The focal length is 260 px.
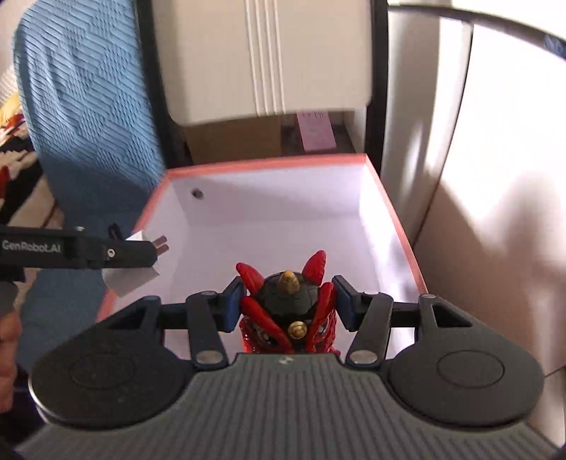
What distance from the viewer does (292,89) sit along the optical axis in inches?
13.03

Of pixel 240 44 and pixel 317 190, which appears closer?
pixel 240 44

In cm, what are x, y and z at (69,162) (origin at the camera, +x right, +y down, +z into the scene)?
(-44.6, -11.7, 38.8)

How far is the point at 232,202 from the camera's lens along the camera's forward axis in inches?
16.26

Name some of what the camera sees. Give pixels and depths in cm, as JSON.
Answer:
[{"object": "box", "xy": [283, 161], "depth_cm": 37.0}]

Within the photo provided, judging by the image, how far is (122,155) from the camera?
0.39 meters

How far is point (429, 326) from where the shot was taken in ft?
0.21

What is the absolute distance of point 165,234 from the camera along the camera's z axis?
0.35m

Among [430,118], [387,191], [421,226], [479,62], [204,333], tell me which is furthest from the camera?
[387,191]

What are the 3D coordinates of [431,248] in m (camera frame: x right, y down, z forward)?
(0.275, 0.056, 0.448)

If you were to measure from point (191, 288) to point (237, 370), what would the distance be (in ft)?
1.08

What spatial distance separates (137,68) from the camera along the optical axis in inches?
11.30

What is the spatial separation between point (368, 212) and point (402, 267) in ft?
0.46

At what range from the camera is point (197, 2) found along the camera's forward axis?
0.791ft

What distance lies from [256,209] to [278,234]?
5.4cm

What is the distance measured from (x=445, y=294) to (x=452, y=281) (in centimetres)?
3.3

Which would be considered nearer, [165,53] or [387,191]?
[165,53]

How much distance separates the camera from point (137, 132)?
35.7 centimetres
